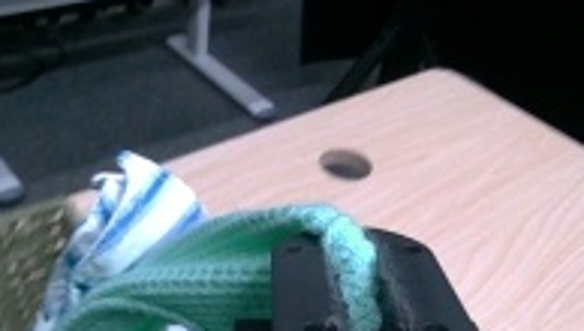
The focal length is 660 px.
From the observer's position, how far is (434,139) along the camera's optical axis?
0.66 m

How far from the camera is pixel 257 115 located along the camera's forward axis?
1865 mm

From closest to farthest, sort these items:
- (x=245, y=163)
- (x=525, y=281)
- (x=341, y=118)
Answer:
(x=525, y=281) → (x=245, y=163) → (x=341, y=118)

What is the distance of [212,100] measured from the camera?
1926 millimetres

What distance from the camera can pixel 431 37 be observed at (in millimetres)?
1785

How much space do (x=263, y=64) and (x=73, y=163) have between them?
75.7cm

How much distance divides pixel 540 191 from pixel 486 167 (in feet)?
0.18

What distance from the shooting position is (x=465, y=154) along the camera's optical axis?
652mm

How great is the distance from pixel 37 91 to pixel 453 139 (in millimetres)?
1473

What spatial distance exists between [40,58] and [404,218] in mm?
1696

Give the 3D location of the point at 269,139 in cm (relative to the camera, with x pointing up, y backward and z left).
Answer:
(2.3, -62.4, 2.1)

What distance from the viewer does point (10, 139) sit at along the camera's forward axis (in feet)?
5.42

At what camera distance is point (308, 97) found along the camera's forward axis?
2007mm

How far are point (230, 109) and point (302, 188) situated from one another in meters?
1.35

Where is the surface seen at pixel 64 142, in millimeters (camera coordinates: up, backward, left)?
(55, -1675, 577)

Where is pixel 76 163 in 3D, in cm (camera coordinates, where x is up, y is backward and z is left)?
(0.2, -161.5, 52.9)

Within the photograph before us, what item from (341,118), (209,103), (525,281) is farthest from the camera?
(209,103)

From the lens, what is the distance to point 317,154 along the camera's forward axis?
61.4cm

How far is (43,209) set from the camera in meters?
0.35

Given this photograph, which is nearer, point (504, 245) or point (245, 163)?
point (504, 245)

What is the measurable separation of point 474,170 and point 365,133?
11.0cm

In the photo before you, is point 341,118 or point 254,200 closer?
point 254,200

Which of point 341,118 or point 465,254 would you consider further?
point 341,118
